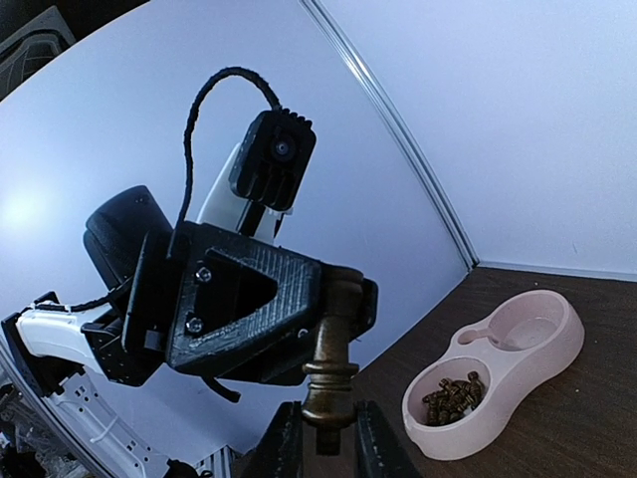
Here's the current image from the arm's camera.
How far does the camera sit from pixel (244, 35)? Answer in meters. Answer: 0.634 m
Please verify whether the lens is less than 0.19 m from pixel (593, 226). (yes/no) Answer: no
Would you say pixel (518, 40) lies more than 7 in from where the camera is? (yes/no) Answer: yes
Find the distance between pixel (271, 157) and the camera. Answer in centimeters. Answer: 17.2 cm
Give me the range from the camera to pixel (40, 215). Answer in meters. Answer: 0.502 m
